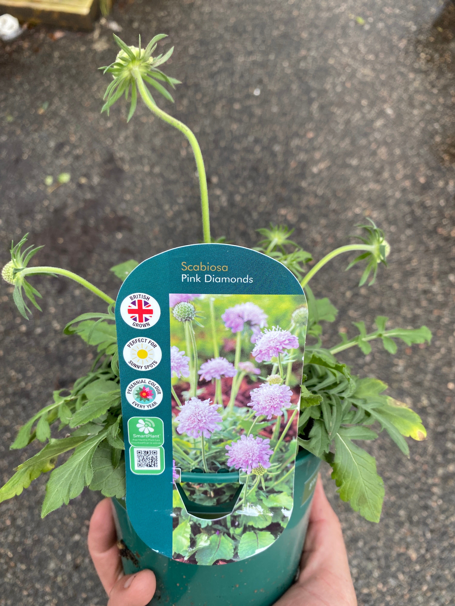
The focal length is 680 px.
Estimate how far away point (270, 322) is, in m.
0.355
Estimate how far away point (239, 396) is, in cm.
37.7
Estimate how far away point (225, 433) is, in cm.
38.8
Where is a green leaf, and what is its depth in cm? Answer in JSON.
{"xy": [71, 476], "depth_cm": 37.9}
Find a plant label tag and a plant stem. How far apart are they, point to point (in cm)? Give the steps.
Plant label tag: pixel (210, 399), depth: about 37.8 cm
Plant stem: pixel (193, 148), depth: about 36.8 cm
Difference across the image: about 13.9 cm
Depth difference = 37.8 - 36.8 = 1.0 cm
Distance = sqrt(difference across the image^2 + depth difference^2) = sqrt(13.9^2 + 1.0^2) = 13.9 cm
